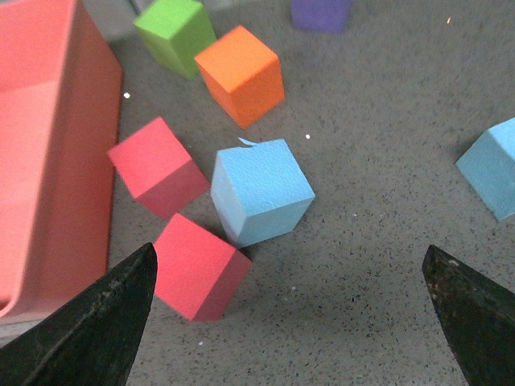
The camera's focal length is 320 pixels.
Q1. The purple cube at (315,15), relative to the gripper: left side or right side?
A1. It's right for the purple cube at (315,15).

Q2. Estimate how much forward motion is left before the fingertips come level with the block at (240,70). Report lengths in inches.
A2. About 9.4 in along the axis.

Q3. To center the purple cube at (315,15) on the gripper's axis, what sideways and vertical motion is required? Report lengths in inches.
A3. Move the gripper 2.3 in to the right and 2.6 in up.

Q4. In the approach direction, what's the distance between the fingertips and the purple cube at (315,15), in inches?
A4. 13.3 in.

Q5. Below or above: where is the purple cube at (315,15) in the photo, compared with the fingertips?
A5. The purple cube at (315,15) appears above the fingertips in the photo.

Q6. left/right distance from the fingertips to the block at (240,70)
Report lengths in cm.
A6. Just about 2.5 cm to the left.

